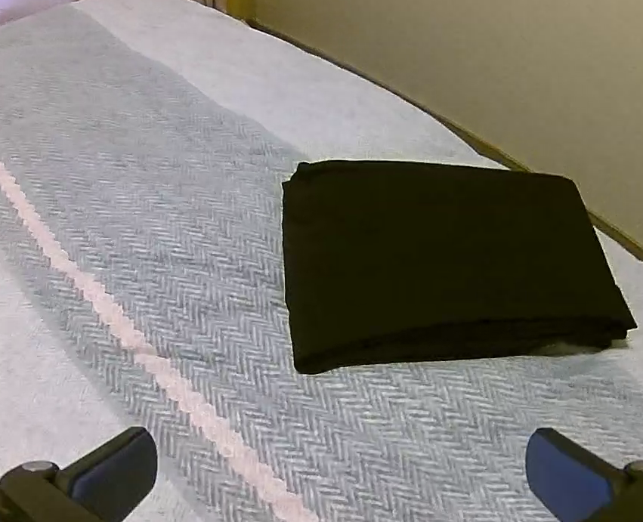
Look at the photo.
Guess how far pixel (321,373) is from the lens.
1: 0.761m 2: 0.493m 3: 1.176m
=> 2
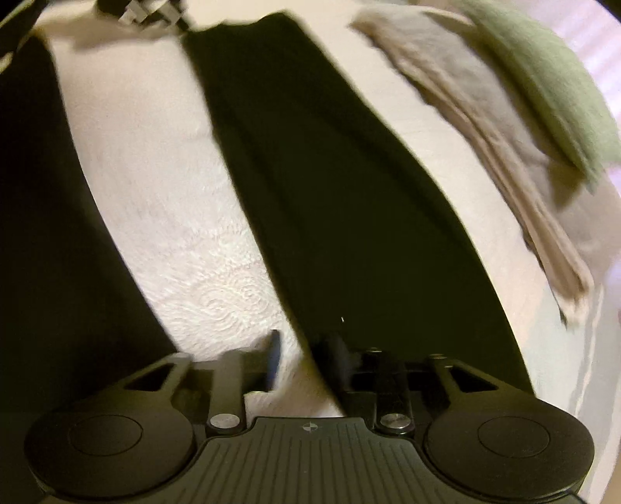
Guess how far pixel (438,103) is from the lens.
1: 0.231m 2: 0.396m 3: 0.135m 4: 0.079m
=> 2
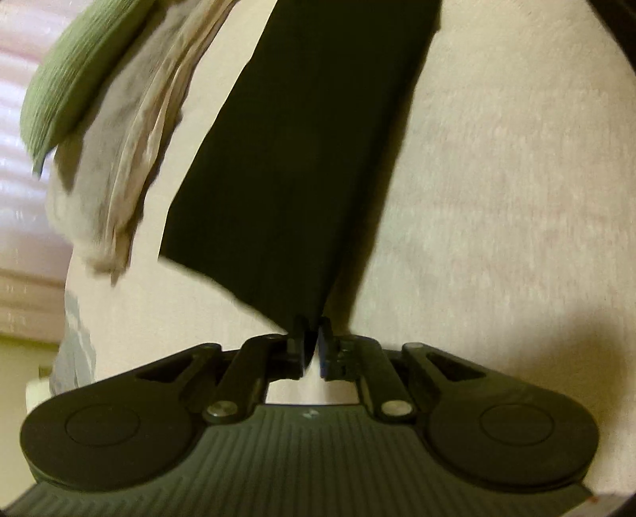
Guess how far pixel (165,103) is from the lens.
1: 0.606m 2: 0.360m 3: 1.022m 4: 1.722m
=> 2
